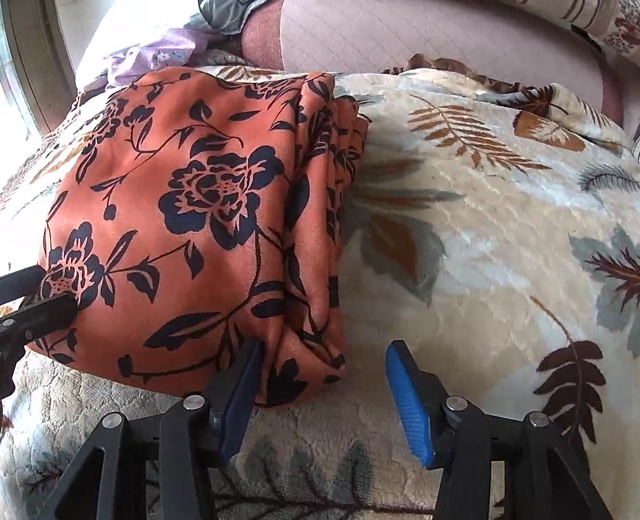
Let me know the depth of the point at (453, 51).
35.1 centimeters

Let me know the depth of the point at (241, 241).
12.5 centimeters

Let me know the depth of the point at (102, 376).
10.3 centimeters

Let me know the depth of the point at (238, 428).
7.2 centimeters

